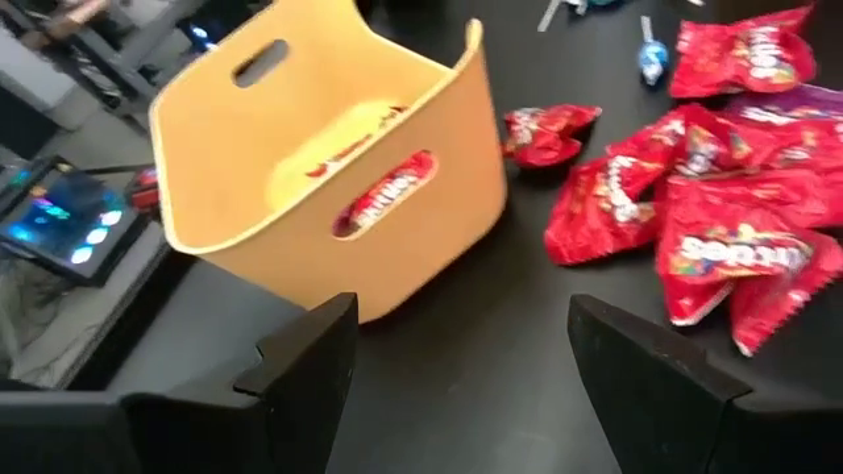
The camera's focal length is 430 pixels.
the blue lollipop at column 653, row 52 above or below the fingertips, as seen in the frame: Above
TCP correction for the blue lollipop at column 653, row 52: Right: 150 mm and up: 79 mm
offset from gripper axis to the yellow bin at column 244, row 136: Left: 182 mm and up: 12 mm
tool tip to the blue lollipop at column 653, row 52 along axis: 231 mm
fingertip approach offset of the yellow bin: 311 mm
